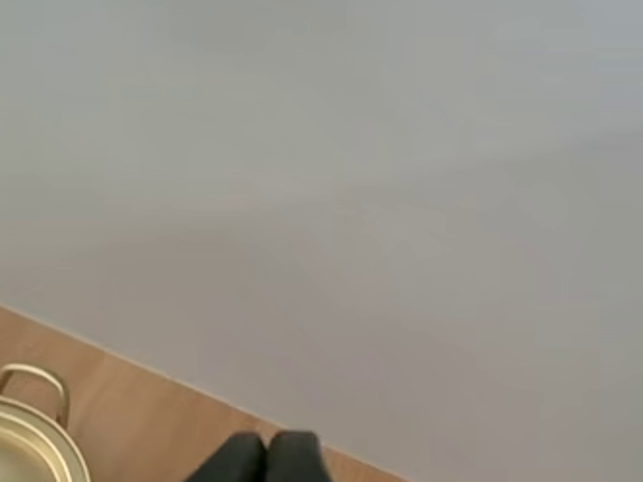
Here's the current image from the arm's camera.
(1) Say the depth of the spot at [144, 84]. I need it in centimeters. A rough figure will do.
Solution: 46 cm, roughly.
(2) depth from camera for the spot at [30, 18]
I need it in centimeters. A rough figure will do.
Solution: Looks like 46 cm.
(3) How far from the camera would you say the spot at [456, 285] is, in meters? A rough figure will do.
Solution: Its depth is about 0.47 m.
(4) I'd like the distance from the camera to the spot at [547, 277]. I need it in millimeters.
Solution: It's about 440 mm away.
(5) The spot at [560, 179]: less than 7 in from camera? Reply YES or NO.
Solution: NO
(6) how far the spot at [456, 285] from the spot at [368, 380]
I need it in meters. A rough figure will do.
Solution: It comes to 0.12 m.
